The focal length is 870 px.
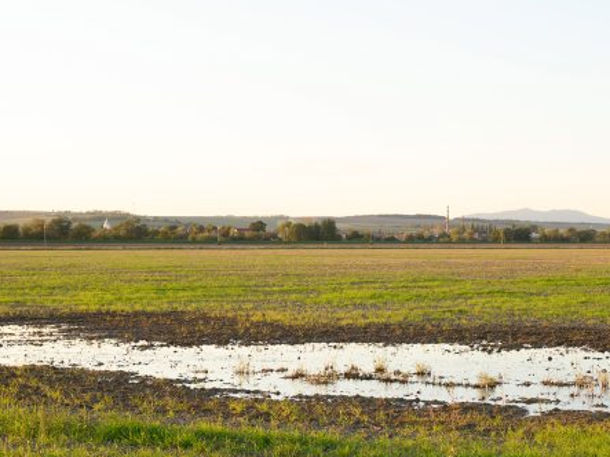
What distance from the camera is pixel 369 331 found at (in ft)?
94.1

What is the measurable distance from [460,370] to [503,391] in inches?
114

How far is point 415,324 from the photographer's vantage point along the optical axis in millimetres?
30172

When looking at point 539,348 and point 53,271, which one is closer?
point 539,348

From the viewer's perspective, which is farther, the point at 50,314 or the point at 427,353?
the point at 50,314

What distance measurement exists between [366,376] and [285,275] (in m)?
38.4

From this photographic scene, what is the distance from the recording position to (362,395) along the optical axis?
17498 mm

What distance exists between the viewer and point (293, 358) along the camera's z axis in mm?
23476

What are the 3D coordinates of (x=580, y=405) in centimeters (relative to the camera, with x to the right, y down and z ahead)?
(532, 342, 1618)

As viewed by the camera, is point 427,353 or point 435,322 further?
point 435,322

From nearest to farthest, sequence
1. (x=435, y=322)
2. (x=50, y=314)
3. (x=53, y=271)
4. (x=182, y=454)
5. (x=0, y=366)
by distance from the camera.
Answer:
1. (x=182, y=454)
2. (x=0, y=366)
3. (x=435, y=322)
4. (x=50, y=314)
5. (x=53, y=271)

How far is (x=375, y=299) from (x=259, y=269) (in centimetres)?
2842

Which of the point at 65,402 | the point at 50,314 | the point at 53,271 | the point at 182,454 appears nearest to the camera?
the point at 182,454

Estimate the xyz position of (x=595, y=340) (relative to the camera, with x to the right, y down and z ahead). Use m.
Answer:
(8.87, 3.42, 25.59)

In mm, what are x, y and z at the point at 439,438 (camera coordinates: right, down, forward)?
(1972, 3072, 12416)

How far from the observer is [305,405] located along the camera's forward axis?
1631 cm

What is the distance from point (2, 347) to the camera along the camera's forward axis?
26.5 m

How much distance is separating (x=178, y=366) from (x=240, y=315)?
11.7m

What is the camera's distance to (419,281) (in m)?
51.0

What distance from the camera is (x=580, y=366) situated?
68.8 feet

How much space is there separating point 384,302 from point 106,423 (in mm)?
26440

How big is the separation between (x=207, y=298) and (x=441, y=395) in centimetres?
2593

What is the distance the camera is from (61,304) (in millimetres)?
39561
